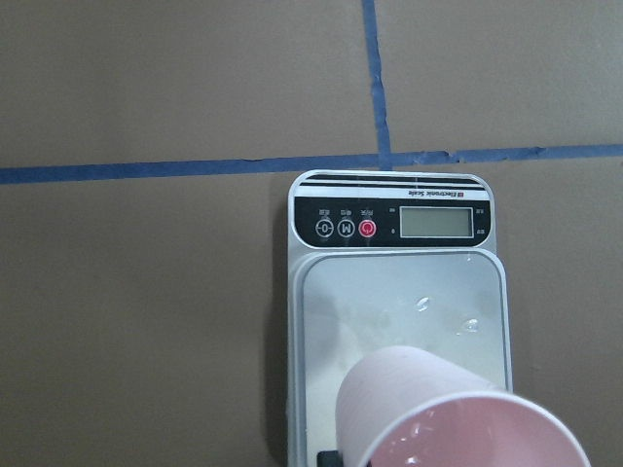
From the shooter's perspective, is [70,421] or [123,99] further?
[123,99]

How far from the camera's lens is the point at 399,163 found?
0.334 meters

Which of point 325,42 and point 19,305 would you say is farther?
point 325,42

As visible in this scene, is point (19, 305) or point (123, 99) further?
point (123, 99)

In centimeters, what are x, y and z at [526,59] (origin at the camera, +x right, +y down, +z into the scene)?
(17.2, -14.2, 36.2)

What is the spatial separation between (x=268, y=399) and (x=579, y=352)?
9.59 inches

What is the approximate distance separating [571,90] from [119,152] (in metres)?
0.352

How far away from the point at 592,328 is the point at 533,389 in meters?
0.070

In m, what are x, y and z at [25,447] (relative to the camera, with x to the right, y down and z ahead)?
(-0.173, 0.128, 0.272)

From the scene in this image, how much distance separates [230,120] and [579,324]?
1.009ft

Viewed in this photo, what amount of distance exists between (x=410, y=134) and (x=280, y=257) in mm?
133

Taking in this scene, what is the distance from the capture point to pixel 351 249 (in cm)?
30.0

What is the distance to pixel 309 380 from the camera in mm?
274

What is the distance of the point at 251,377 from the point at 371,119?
20.1cm

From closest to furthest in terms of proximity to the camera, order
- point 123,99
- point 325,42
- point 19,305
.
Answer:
point 19,305 → point 123,99 → point 325,42

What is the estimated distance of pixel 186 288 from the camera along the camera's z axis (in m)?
0.298

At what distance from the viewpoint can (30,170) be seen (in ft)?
0.933

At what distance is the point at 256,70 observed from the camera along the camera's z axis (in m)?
0.318

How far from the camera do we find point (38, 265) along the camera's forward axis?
28.1 cm

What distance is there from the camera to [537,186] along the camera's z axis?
356mm

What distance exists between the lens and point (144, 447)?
0.285 m

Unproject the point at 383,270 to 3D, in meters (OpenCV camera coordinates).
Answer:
(0.045, 0.022, 0.288)

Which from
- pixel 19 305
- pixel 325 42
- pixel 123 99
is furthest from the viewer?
pixel 325 42
